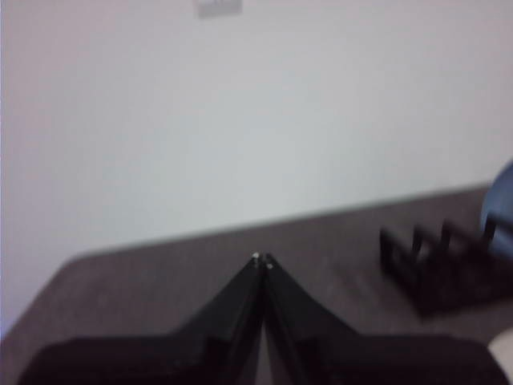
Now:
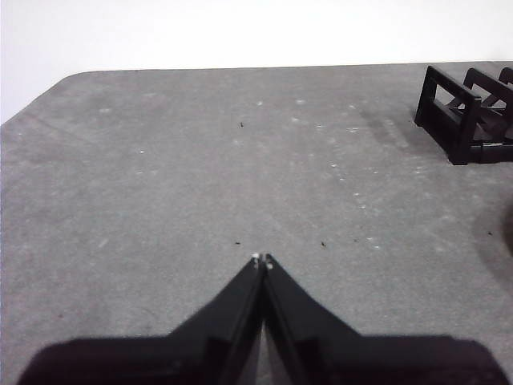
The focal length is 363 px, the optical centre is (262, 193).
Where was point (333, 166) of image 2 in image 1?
hidden
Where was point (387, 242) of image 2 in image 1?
out of view
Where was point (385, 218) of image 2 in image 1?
out of view
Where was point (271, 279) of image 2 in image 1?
on the gripper
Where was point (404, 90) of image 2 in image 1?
[368, 235]
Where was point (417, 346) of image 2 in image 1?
on the gripper
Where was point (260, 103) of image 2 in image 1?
hidden
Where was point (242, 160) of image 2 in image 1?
hidden
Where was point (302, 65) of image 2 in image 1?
[276, 217]
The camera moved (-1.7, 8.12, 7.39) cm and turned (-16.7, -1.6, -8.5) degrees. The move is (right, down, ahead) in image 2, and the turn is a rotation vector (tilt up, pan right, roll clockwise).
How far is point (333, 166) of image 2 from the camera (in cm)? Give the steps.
In image 1: hidden, so can't triangulate
Estimated depth ≈ 41.2 cm
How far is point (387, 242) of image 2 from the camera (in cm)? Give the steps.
In image 1: out of view, so can't triangulate
Estimated depth ≈ 30.9 cm
